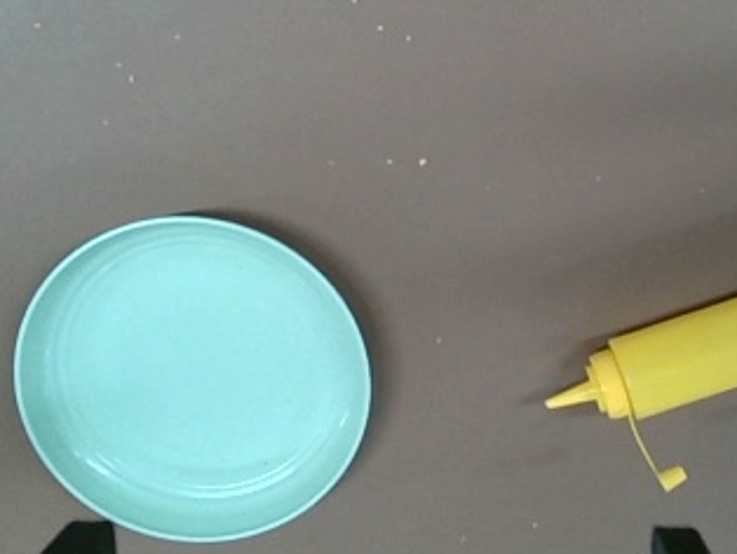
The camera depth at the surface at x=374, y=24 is 487 mm.
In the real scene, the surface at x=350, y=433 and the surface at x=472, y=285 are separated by 111 mm, point to point.
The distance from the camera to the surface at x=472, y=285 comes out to 529 mm.
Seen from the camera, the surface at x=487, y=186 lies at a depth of 511 mm.
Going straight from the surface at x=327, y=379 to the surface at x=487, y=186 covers 146 mm.
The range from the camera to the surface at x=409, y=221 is 520 mm.
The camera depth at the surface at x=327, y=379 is 543 mm.
